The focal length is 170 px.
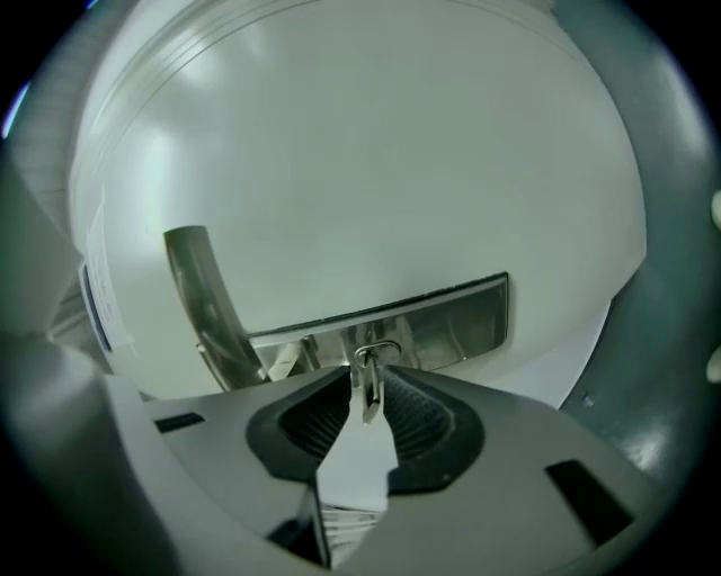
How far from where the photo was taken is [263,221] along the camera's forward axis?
0.428ft

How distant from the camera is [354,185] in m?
0.124

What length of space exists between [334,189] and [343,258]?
0.056m

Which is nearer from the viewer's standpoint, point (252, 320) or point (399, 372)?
point (399, 372)

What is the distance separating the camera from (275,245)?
13.5 cm

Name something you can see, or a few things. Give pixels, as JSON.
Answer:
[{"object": "key", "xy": [368, 395]}, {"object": "lock plate", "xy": [451, 320]}, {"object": "handle", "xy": [198, 287]}]

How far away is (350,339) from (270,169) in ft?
0.540

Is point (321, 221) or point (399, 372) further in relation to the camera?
point (321, 221)

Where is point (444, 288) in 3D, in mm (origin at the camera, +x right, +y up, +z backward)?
(75, -4, -143)

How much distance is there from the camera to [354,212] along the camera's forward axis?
0.424 feet

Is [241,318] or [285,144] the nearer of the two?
[285,144]

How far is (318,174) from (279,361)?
0.172 m

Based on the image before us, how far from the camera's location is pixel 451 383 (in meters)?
0.074

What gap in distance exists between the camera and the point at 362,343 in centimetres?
14.9

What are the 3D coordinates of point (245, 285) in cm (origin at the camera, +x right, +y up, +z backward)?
(-10.9, -0.1, -14.3)

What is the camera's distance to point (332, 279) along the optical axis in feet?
0.465

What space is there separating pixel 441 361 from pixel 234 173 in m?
0.270

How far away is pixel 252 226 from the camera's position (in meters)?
0.131
